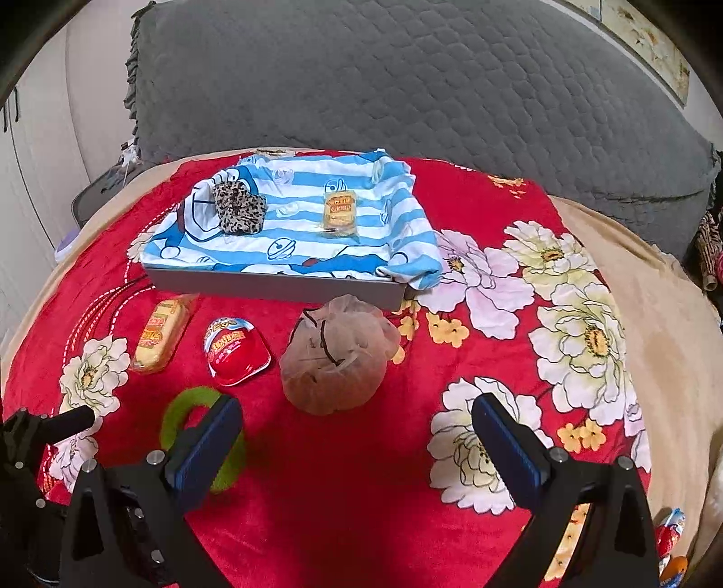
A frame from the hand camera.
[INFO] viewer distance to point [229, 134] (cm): 52.5
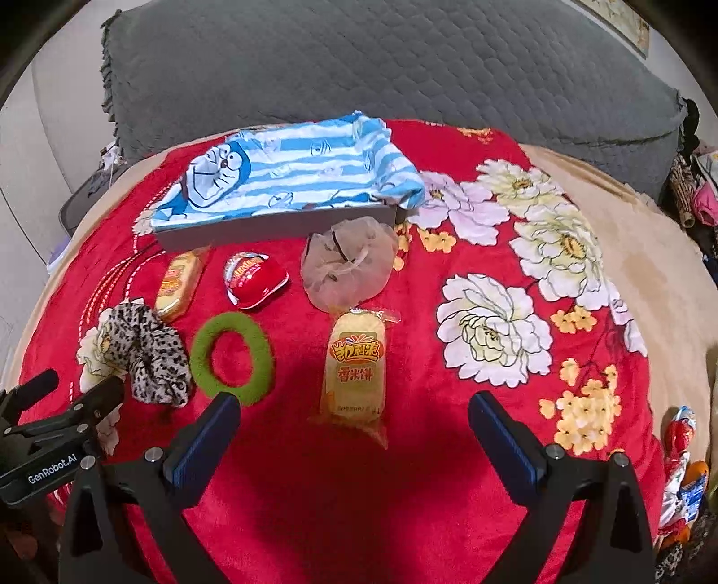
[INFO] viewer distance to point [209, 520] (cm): 12.9
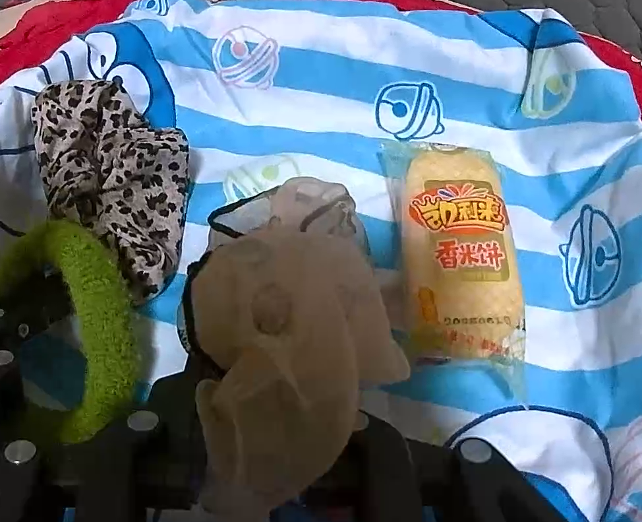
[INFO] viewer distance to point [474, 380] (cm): 12.0
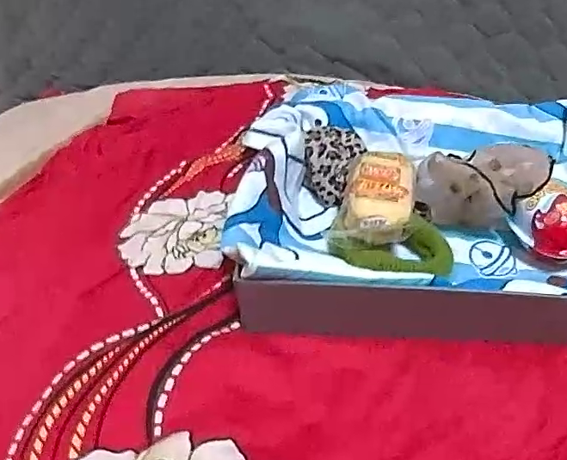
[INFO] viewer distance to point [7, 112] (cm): 69.3
